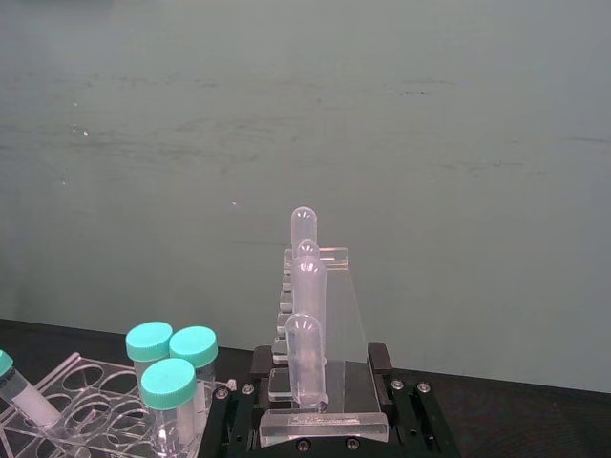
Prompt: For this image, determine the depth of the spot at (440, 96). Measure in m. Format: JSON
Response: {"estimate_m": 0.629}

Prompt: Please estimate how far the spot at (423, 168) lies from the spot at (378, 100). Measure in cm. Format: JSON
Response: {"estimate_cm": 14.7}

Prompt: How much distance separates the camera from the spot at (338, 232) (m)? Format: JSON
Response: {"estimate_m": 0.768}

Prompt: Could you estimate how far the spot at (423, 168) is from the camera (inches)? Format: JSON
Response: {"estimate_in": 26.9}

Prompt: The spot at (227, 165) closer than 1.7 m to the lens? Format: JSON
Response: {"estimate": true}

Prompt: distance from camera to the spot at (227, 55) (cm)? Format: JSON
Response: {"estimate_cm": 67.3}

